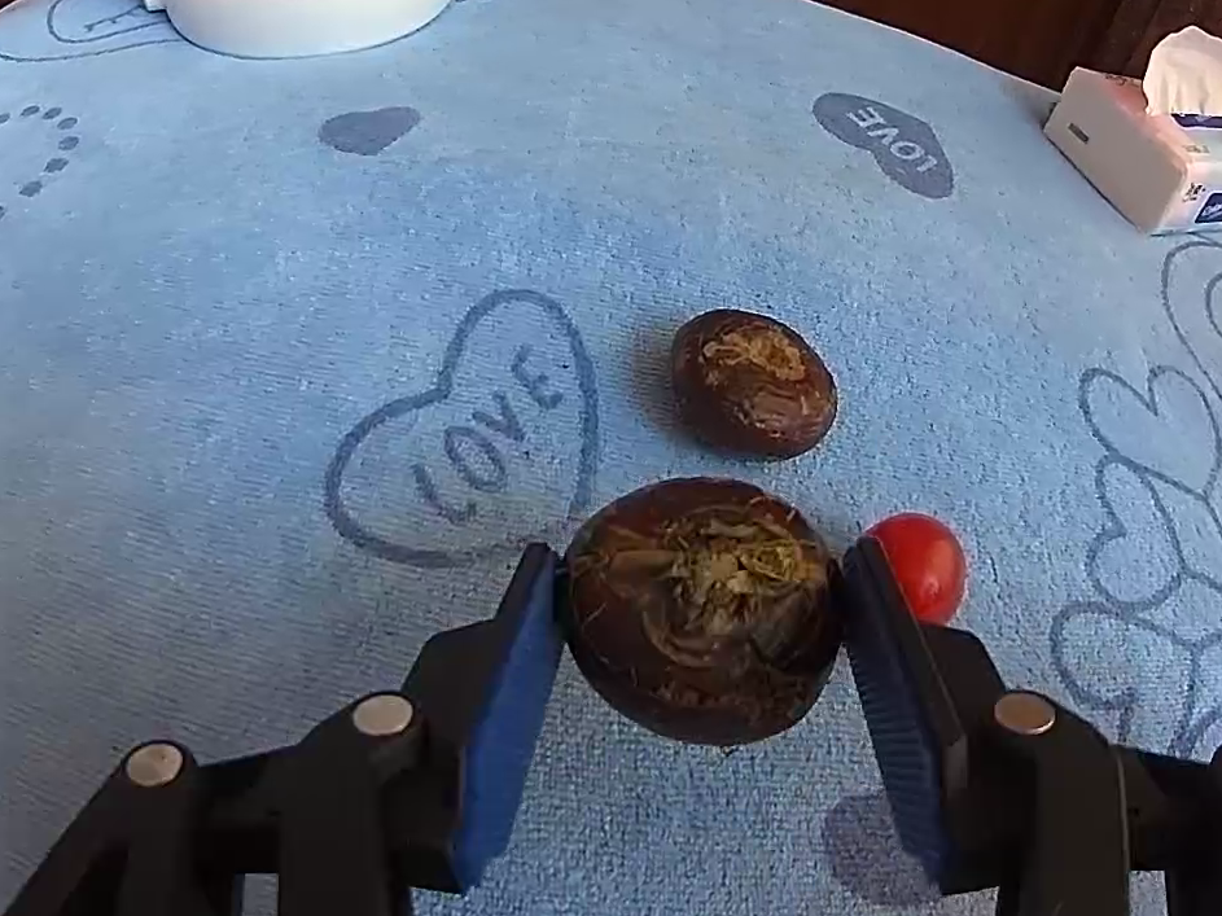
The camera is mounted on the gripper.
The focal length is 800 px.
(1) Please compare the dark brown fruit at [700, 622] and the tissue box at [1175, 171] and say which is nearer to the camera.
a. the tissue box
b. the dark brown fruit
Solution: b. the dark brown fruit
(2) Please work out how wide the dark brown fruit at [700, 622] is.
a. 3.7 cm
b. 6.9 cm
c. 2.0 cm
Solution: a. 3.7 cm
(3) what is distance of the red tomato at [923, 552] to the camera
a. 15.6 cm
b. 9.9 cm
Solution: a. 15.6 cm
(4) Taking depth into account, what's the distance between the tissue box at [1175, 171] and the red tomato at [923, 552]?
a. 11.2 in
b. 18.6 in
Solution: a. 11.2 in
